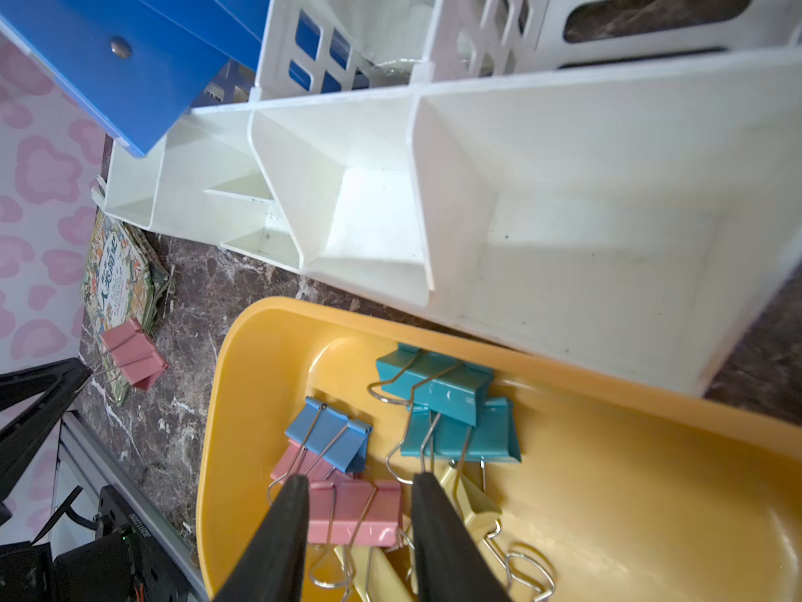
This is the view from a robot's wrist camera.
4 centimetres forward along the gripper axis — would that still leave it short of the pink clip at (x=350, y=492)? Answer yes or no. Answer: Yes
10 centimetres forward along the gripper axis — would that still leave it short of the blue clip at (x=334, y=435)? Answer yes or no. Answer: No
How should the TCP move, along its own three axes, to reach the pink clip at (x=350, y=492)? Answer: 0.4 centimetres to the left, 8.0 centimetres down, 5.8 centimetres forward
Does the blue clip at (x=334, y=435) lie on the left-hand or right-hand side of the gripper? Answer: Left
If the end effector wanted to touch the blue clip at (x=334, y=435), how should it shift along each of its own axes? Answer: 1.4 centimetres to the left, 6.7 centimetres down, 8.3 centimetres forward
